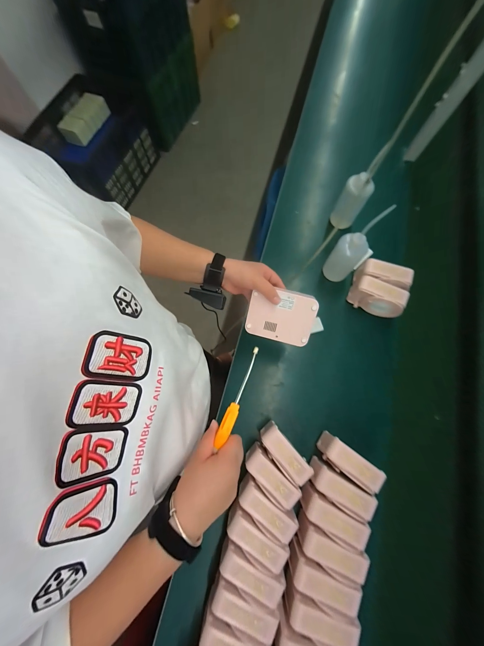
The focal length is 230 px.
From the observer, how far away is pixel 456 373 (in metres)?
0.60

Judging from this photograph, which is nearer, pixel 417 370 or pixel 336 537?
pixel 336 537

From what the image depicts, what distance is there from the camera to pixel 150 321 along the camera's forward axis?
249mm

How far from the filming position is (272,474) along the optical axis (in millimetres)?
487

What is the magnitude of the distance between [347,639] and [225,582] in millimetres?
234

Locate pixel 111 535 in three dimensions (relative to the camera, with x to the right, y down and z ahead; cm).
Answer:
(-11.5, 18.7, 20.2)

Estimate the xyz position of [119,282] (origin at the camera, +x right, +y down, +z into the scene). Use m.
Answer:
(-0.117, -0.039, 0.219)

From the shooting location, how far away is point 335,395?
0.67 m

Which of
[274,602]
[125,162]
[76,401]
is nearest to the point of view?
[76,401]

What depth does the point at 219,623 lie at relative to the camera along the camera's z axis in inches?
16.61

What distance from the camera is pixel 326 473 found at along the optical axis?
49.1 centimetres

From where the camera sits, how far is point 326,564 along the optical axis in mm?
443

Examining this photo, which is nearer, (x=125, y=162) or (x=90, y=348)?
(x=90, y=348)

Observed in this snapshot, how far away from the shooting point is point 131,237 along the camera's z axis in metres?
0.34

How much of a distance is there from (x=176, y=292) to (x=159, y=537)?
951 mm

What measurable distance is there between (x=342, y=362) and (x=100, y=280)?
669 mm

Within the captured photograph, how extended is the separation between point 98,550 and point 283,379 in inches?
20.02

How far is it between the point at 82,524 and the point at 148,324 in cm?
17.1

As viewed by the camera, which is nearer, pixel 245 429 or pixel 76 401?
pixel 76 401

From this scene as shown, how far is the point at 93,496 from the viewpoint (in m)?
0.19

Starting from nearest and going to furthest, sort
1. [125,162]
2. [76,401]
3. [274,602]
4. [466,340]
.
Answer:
1. [76,401]
2. [274,602]
3. [466,340]
4. [125,162]

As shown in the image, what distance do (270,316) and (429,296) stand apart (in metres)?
0.49

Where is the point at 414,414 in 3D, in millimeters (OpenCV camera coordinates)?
(458, 241, 607)
